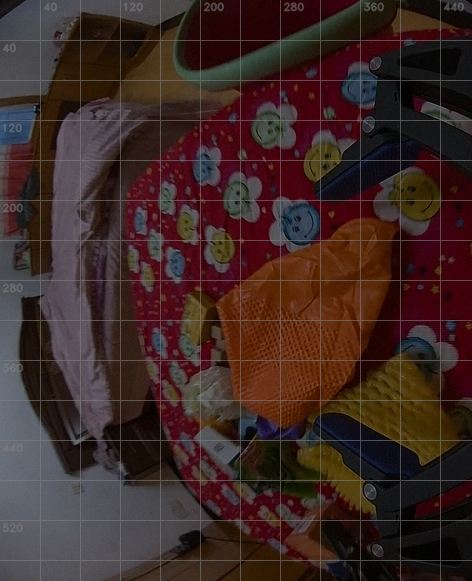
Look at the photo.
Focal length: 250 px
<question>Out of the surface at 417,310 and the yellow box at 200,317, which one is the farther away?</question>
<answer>The yellow box at 200,317.</answer>
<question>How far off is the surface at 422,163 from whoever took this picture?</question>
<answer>About 0.088 m.</answer>
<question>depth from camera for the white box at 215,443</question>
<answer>About 0.184 m.</answer>
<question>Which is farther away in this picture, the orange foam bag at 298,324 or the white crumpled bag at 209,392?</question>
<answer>The white crumpled bag.</answer>
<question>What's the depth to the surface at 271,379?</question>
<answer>About 0.134 m.</answer>
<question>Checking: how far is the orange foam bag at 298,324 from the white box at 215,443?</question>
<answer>About 0.134 m.</answer>
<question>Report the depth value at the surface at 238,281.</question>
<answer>About 0.192 m.</answer>
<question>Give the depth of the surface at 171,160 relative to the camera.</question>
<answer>About 0.236 m.</answer>
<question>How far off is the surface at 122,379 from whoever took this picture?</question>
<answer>About 1.187 m.</answer>
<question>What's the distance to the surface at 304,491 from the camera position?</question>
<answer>About 0.132 m.</answer>
